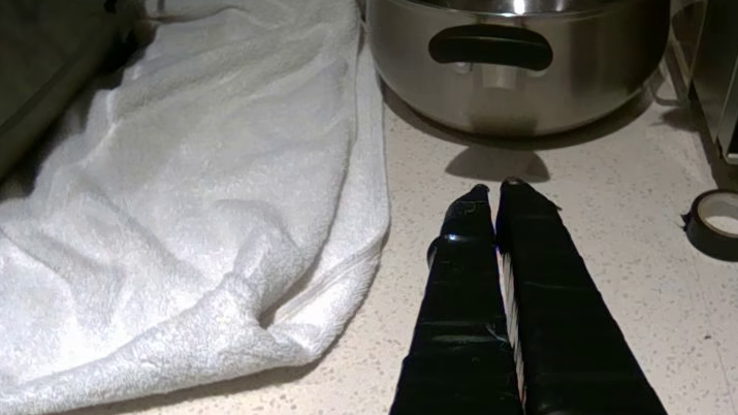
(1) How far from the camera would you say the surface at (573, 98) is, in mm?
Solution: 466 mm
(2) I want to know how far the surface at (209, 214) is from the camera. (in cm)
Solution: 47.4 cm
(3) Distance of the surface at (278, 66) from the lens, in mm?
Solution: 616 mm
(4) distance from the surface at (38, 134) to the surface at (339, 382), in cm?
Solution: 31.9 cm
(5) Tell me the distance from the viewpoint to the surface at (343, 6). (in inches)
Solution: 25.9 in
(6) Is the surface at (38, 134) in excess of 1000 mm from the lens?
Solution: No
